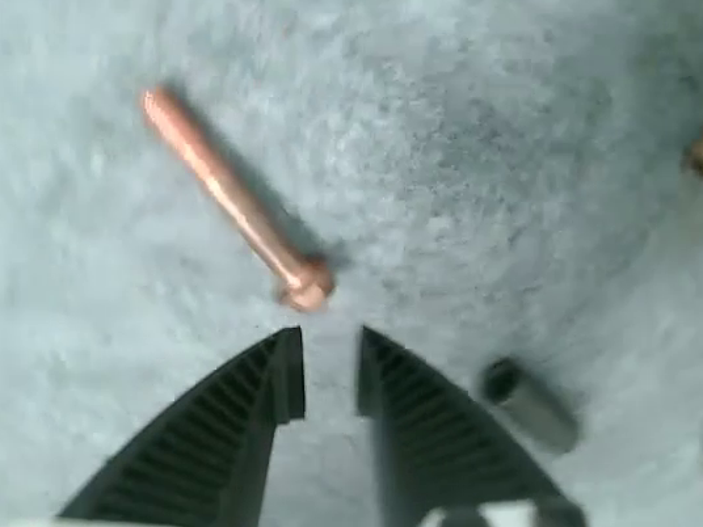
Can you see whether the copper bolt @ x=231, y=198 or the point at x=11, y=397 is farther from the camera?
The point at x=11, y=397
Need to know the nearer one: the point at x=97, y=485 or the point at x=41, y=59.
The point at x=97, y=485
Which one's further back, the point at x=331, y=410 or the point at x=100, y=176?
The point at x=331, y=410
Distance of the point at x=589, y=147 from the lens?
16.8 cm
Is the point at x=407, y=192 less than 10 cm away from where the picture was taken?
No
Measure the point at x=97, y=485 to the point at x=11, y=397, straight line.
14.3 cm
